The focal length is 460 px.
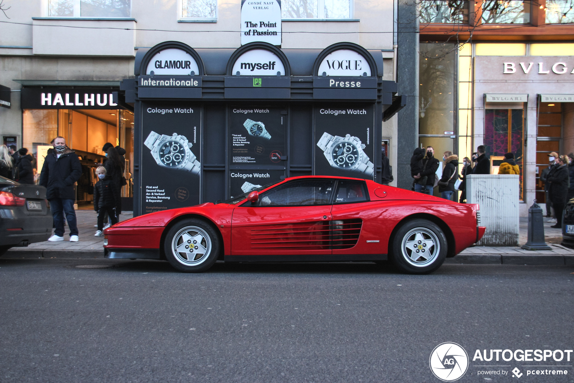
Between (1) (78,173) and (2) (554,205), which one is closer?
(1) (78,173)

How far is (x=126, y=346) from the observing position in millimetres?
3164

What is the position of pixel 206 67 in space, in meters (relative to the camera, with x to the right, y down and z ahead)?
(-1.49, -2.30, 8.53)

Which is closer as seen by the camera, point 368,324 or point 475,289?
point 368,324

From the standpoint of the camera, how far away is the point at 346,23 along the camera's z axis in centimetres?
1327

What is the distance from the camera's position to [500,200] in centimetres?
807

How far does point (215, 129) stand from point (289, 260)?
3750mm

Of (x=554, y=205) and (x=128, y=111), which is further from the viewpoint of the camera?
(x=128, y=111)

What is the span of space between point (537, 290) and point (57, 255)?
22.3 ft

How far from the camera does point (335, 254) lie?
5.83m

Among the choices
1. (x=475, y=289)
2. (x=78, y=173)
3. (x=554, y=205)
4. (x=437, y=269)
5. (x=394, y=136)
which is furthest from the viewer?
(x=394, y=136)

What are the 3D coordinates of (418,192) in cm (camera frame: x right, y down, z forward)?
(181, 2, 632)

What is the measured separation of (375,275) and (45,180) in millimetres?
6427

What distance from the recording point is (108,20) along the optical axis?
1312cm

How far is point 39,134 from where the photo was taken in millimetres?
13766

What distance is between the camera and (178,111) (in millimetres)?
8555

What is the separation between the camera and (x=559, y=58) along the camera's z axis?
14.7 m

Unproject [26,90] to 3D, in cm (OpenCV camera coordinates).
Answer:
(-758, -292, 1333)

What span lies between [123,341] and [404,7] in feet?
43.6

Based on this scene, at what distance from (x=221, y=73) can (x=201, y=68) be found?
0.37m

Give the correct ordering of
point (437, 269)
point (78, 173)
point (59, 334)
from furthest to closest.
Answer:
point (78, 173), point (437, 269), point (59, 334)

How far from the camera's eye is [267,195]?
6.03m

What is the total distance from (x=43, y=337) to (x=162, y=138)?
5.59m
